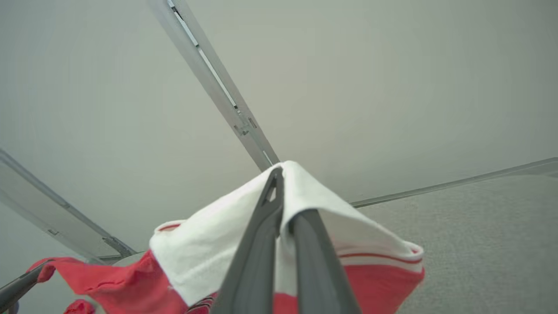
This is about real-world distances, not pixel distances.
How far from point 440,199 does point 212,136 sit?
534 mm

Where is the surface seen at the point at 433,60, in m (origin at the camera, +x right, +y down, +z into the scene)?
(0.340, -0.209, 0.462)

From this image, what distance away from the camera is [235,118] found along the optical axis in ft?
1.865

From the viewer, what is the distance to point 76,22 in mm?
472

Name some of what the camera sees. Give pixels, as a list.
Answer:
- white panel [209,253]

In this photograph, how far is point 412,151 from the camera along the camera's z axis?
59.5 cm

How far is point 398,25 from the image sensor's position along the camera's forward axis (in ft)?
1.437

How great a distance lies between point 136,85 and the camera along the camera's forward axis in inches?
21.46

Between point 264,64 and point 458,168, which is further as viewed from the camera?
point 458,168

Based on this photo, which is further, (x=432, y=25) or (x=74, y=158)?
(x=74, y=158)

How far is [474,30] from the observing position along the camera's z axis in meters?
0.417

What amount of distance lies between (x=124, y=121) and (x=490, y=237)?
81.6cm

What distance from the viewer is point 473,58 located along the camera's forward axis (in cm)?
44.5

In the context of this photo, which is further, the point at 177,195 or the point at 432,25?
the point at 177,195

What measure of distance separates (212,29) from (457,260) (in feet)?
1.931

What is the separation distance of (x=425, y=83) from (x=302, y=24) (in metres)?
0.314

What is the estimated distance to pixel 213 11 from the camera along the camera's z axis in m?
0.449

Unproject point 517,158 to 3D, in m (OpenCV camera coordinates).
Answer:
(0.642, 0.009, 0.549)
